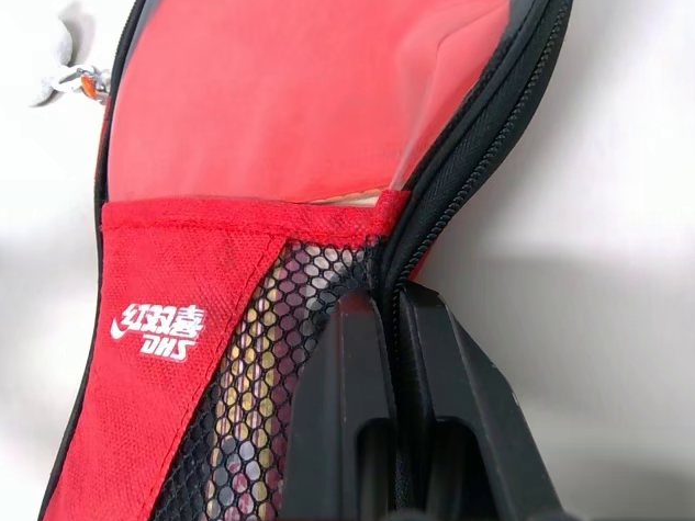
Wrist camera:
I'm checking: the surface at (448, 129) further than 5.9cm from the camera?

yes

